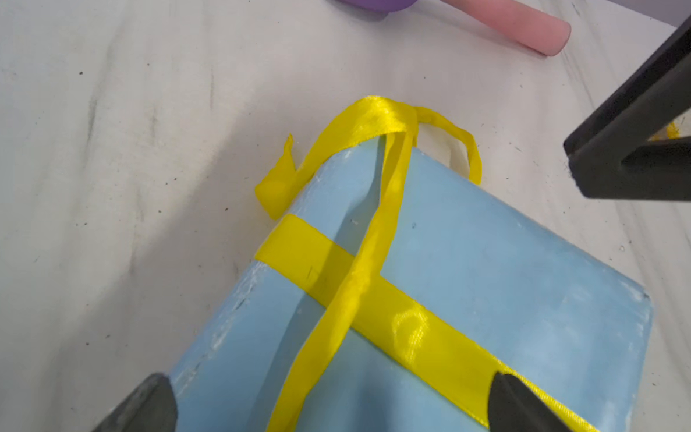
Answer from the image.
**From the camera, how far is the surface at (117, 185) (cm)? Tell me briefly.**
Depth: 22 centimetres.

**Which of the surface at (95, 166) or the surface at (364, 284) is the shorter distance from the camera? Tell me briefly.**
Looks like the surface at (364, 284).

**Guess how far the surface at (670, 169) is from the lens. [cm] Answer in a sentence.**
I'd estimate 13 centimetres.

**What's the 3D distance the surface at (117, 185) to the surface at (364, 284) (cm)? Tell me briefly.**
Around 16 centimetres, point to point.

